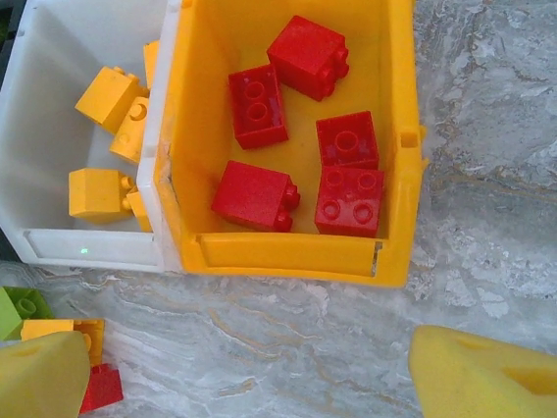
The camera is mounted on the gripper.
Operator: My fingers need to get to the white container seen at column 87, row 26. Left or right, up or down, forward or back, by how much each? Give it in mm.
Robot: 113 to the left, then 70 up, then 232 forward
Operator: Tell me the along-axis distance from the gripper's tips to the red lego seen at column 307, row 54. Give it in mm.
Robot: 181
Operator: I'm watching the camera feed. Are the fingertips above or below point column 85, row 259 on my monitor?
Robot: below
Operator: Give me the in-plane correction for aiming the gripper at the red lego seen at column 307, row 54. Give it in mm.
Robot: 38 to the right, then 54 up
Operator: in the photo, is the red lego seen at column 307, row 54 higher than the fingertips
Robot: yes
